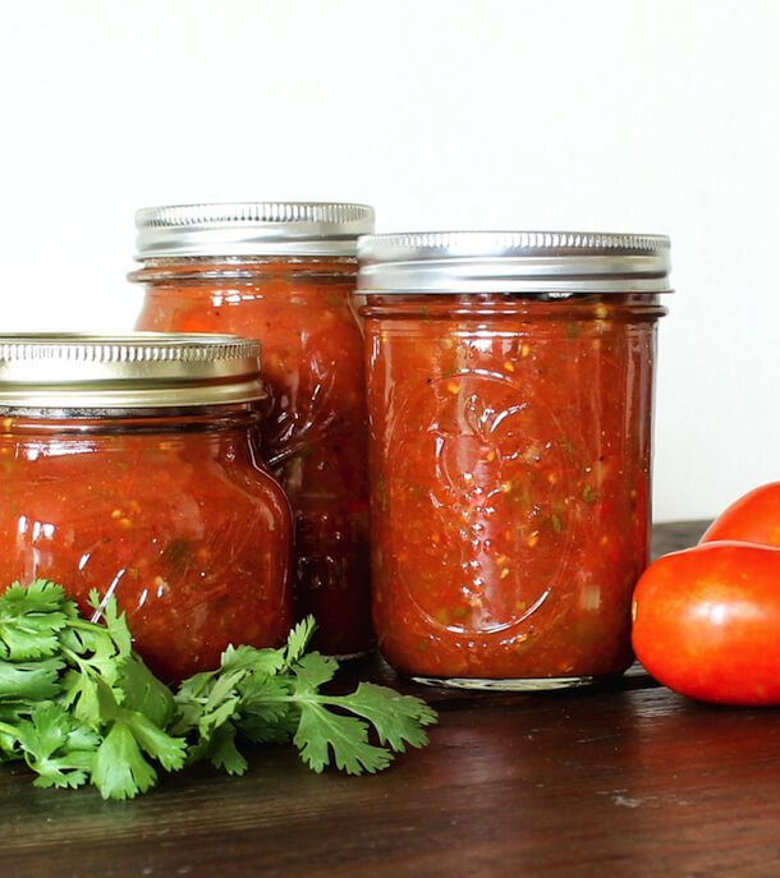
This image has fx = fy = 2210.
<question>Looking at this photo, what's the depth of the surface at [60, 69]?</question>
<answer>approx. 88.6 cm</answer>
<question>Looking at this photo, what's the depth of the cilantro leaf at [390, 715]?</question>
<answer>approx. 59.9 cm</answer>
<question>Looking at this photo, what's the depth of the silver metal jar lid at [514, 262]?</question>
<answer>approx. 61.9 cm</answer>
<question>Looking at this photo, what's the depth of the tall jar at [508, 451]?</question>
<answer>approx. 63.2 cm</answer>
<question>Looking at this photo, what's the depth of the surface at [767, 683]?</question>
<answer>approx. 62.5 cm</answer>
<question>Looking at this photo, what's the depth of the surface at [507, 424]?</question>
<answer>approx. 63.0 cm</answer>
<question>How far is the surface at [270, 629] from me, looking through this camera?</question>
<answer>approx. 63.3 cm</answer>
